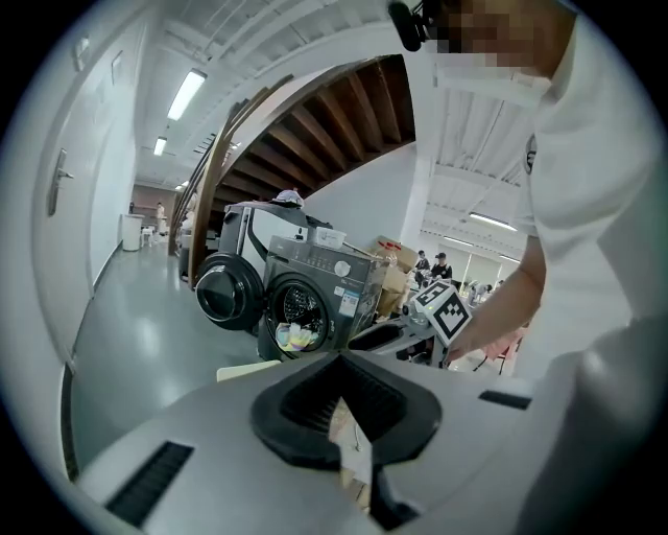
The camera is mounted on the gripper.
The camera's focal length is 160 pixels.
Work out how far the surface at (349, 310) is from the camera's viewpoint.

Close to 64.3 cm.

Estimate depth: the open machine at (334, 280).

About 66.3 cm from the camera.

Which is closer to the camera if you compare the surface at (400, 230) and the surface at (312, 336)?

The surface at (312, 336).

